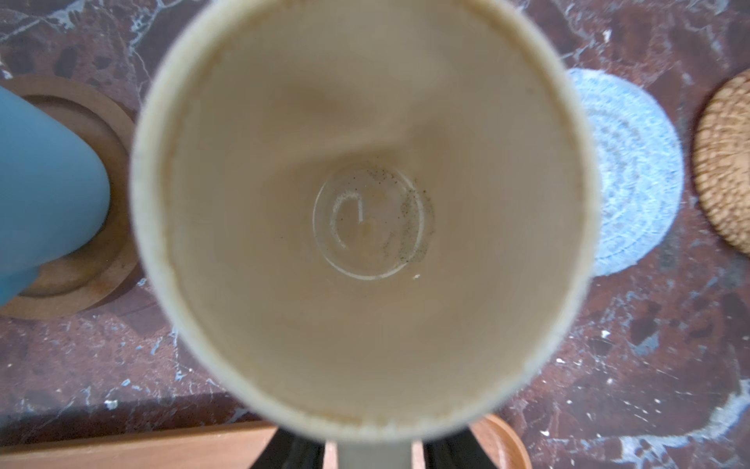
Gripper needs to face the brown wooden rimmed coaster @ [76, 280]. What's the shift across and up/down, in cm? No need to be exact. Count right and up as positive.
(-14, 1)

How far does the hand need to go straight ahead to be even with the brown wooden rimmed coaster @ [76, 280], in cm? No need to be exact.
5

